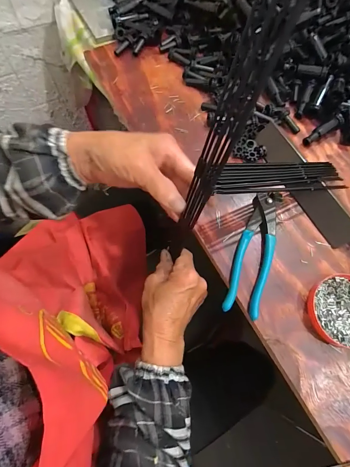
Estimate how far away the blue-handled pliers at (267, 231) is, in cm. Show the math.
Edges: (280, 195), (249, 317)
True span across the line of sight ≈ 15.4 cm
Apparent span = √((280 − 249)² + (317 − 195)²) = 126 px
Focal length ≈ 270 px
Distance = focal length × true span / apparent span = 270 × 15.4 / 126 = 33.0 cm
